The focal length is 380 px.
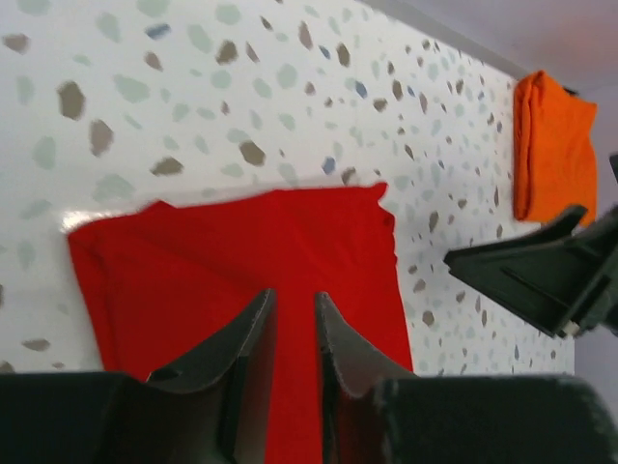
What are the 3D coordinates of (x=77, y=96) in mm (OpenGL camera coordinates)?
(-132, 77, -207)

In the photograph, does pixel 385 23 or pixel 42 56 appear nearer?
pixel 42 56

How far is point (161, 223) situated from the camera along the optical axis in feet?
0.707

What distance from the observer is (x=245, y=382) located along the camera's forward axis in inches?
2.78

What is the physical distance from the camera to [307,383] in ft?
0.935

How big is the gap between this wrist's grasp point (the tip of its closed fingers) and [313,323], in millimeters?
143

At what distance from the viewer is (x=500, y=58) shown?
0.486 m

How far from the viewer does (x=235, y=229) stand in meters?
0.245

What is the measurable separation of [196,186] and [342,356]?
0.634 feet

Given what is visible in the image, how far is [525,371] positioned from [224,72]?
1.787 ft

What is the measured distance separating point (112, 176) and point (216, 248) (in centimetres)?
7.3

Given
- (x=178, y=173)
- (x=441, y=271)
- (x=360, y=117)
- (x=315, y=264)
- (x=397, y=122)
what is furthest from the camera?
(x=441, y=271)

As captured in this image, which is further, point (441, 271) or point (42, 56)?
point (441, 271)

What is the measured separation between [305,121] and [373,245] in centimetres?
11.6

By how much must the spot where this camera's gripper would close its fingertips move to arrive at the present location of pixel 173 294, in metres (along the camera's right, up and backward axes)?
(-0.076, -0.011, -0.075)

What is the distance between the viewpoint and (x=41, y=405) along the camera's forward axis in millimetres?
32

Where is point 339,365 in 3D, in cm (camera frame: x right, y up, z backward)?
(0.5, -2.7, -7.7)

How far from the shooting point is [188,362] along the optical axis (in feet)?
0.258

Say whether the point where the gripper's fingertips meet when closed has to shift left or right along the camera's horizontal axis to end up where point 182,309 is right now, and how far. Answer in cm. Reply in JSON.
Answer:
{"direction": "left", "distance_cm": 7.2}

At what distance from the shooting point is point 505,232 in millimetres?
493

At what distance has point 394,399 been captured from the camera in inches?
1.27

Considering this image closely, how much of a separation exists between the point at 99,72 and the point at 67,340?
0.151 meters

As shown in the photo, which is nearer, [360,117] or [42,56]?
[42,56]

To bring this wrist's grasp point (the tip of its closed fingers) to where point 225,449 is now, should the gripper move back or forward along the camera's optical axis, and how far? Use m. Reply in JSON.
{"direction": "back", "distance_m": 0.088}

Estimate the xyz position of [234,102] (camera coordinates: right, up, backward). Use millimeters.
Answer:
(-57, 92, -263)

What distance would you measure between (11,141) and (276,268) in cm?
16.4

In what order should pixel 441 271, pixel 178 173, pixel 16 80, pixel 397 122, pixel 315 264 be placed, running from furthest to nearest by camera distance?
pixel 441 271 > pixel 397 122 > pixel 315 264 > pixel 178 173 > pixel 16 80
